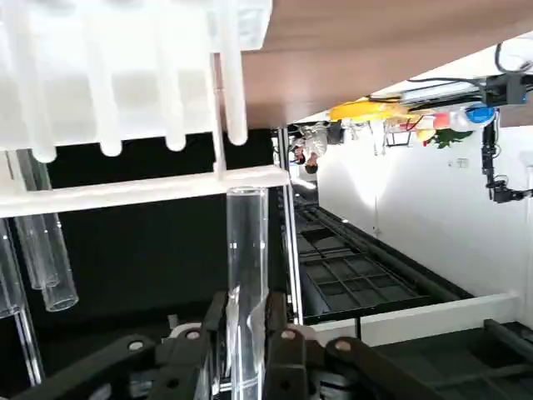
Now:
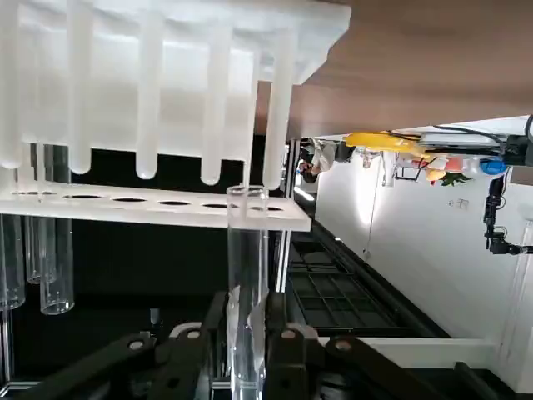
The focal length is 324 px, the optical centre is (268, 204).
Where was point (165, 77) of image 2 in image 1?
[114, 63]
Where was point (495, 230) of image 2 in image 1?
[496, 179]
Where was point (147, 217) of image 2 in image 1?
[121, 200]
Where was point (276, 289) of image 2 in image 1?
[289, 282]
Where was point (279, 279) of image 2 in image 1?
[292, 271]
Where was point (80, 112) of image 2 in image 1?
[31, 105]
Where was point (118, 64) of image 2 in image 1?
[65, 58]
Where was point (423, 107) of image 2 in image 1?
[390, 59]
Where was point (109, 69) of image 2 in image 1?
[58, 64]
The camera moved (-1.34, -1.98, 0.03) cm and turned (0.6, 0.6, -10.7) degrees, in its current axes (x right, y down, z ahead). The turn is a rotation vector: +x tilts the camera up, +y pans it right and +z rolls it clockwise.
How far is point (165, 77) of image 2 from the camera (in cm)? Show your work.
Same point in image 1: (114, 63)
Lens distortion: small
Without the rotation = (114, 63) rotated by (-0.6, -0.6, 10.7) degrees = (139, 40)
Shift in y = 40 - 77 = -37 px
Pixels from centre = 40 - 204 = -164 px
Depth = (focal length * move down - pixels from centre * move ahead) / shift = (324 * (-1.98) - (-164) * 0.03) / (-37) = (-641.52 - (-4.92)) / (-37) = -636.6 / (-37) = 17.2 cm
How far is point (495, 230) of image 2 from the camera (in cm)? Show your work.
Same point in image 1: (496, 179)
Lens distortion: small
Without the rotation = (496, 179) rotated by (-0.6, -0.6, 10.7) degrees = (491, 225)
Shift in y = 225 - 230 = -5 px, too small to triangulate
Estimated depth ≈ 120.1 cm
